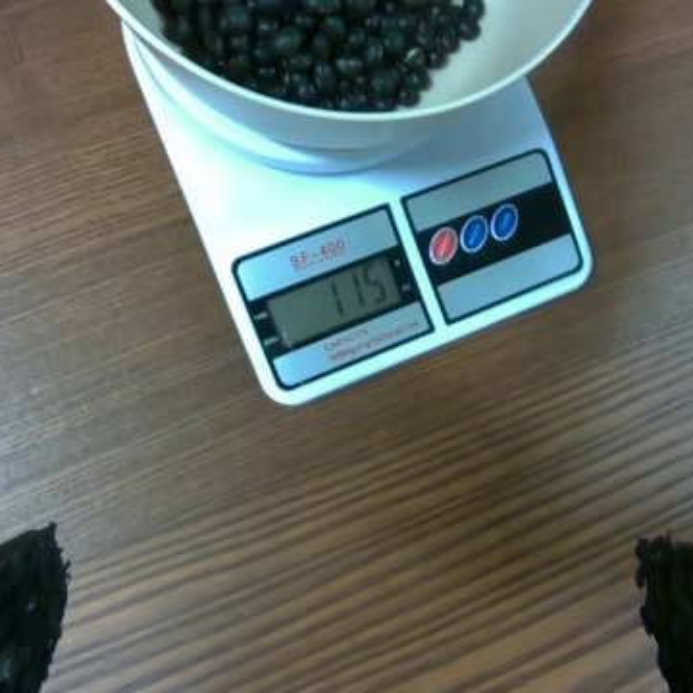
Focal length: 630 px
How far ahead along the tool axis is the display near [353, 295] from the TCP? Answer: 0.16 m.
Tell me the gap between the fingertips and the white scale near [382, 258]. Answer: 0.17 m.
